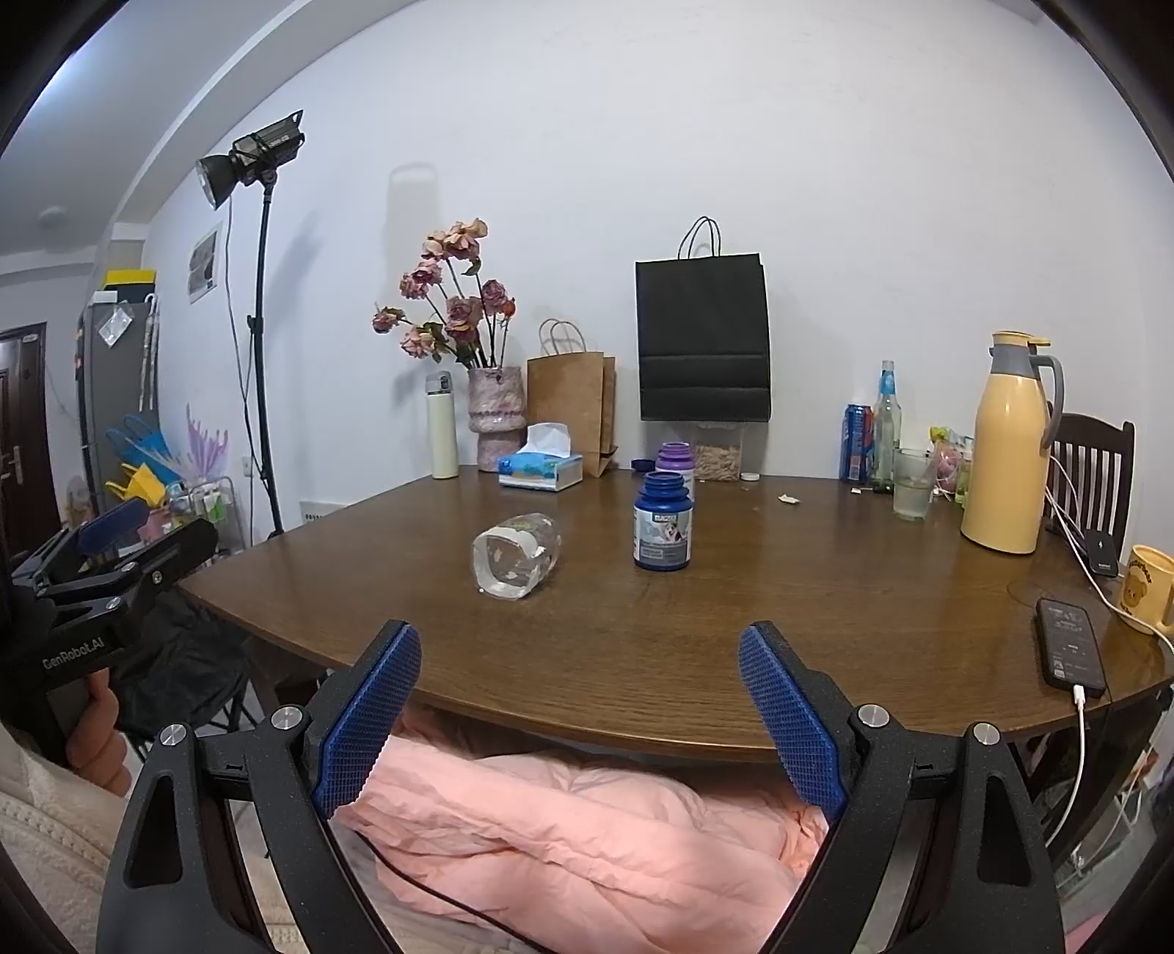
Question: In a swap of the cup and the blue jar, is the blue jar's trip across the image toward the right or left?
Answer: right

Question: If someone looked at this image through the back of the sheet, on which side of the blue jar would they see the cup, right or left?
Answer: left

